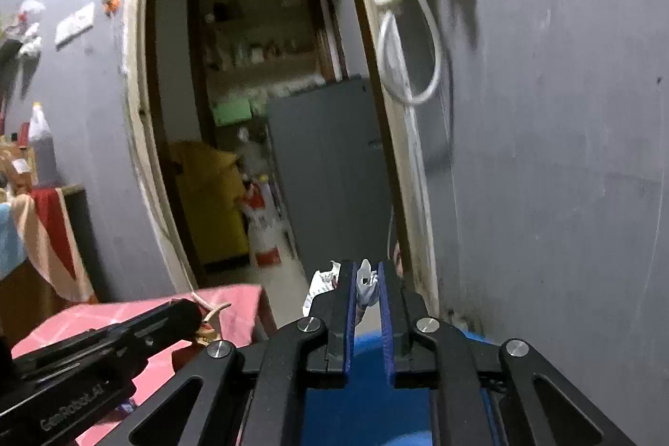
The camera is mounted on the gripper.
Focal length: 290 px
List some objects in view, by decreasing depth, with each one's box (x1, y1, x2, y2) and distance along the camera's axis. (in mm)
green box: [211, 97, 252, 126]; 1650 mm
white plastic bag: [241, 183, 281, 267]; 1587 mm
yellow cloth: [170, 140, 249, 264]; 1495 mm
gray refrigerator: [267, 78, 391, 280]; 1095 mm

